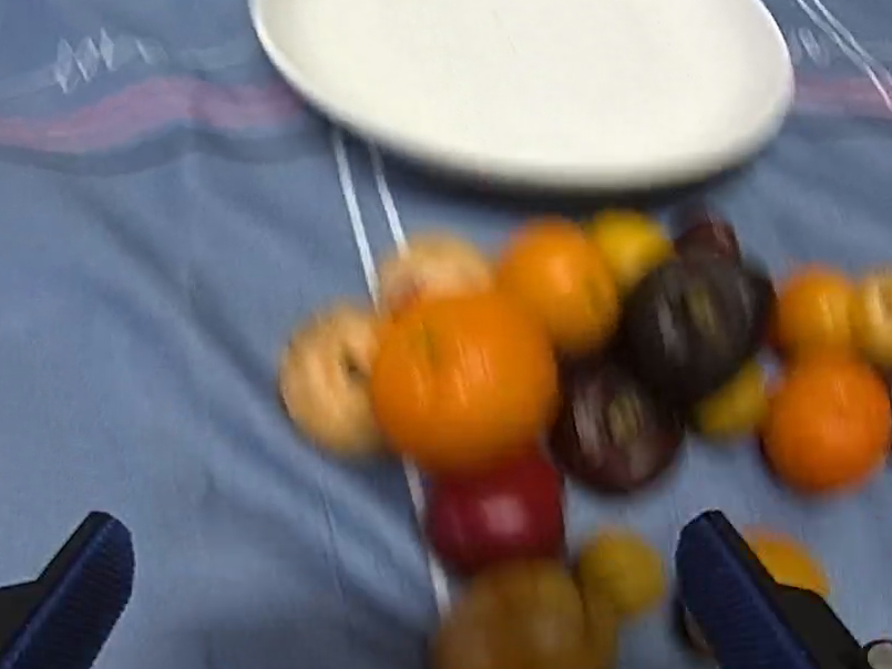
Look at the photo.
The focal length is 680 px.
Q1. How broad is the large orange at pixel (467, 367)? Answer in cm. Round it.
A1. That'd be about 4 centimetres.

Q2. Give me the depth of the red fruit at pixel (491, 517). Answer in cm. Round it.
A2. Depth: 16 centimetres.

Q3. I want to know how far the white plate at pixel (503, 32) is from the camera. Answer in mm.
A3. I'd estimate 308 millimetres.

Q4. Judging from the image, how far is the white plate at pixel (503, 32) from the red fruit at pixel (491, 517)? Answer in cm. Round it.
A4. They're about 24 centimetres apart.

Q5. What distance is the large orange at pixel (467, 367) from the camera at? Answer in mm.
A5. Roughly 151 millimetres.

